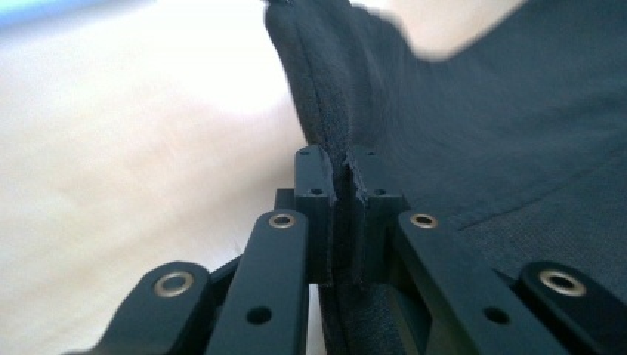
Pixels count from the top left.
How far back is the skirt near (x=505, y=120) relative to pixel (x=442, y=232), as seen by the camera?
about 166 mm

Along the viewing direction, how far away is pixel (x=74, y=339)?
about 163 mm

what is distance of pixel (x=40, y=22) to the camera
about 308 mm

At what distance from the camera does pixel (x=543, y=169) appear?
about 212 mm

Is it more than 91 mm from the camera to pixel (x=541, y=161)?
yep

